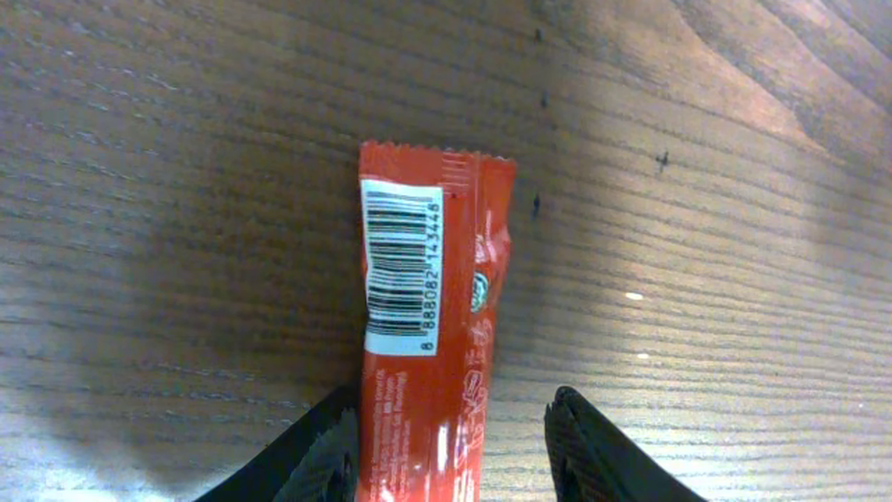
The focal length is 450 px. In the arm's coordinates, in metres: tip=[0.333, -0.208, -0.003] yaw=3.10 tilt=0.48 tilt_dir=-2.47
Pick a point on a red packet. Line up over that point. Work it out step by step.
Red packet: pixel (424, 321)
Going straight down, the gripper lands at: (444, 410)
Error right in the picture ~ -0.006 m
Error up in the picture ~ 0.022 m
Picture right, in the arm's axes = (cos(yaw), sin(yaw)) = (cos(3.10), sin(3.10)) = (-0.999, 0.042)
Picture up, in the arm's axes = (-sin(yaw), cos(yaw)) = (-0.042, -0.999)
Move = error right * picture right + error up * picture up = -0.006 * (-0.999, 0.042) + 0.022 * (-0.042, -0.999) = (0.005, -0.022) m
Goal = tip + move = (0.333, -0.208) + (0.005, -0.022) = (0.338, -0.230) m
Length of the move = sqrt(0.005**2 + (-0.022)**2) = 0.023 m
Lined up before moving (within 0.02 m)? 0.023 >= 0.02, so no
